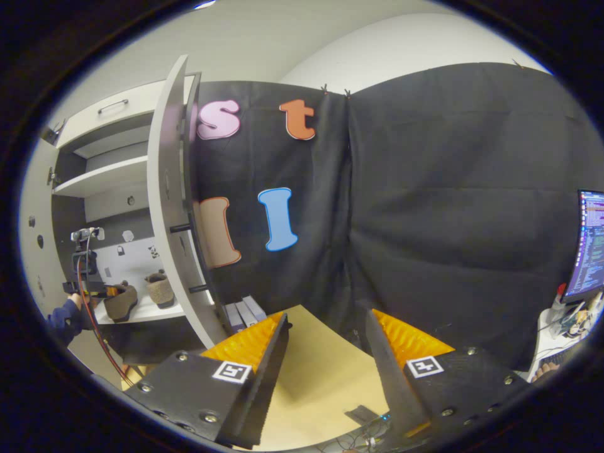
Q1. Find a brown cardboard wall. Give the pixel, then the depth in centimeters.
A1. brown cardboard wall not found

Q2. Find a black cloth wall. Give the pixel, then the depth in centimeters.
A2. (453,201), 56.9 centimeters

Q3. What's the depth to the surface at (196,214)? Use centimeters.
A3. about 52.3 centimeters

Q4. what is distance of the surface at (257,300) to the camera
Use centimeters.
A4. about 96.6 centimeters

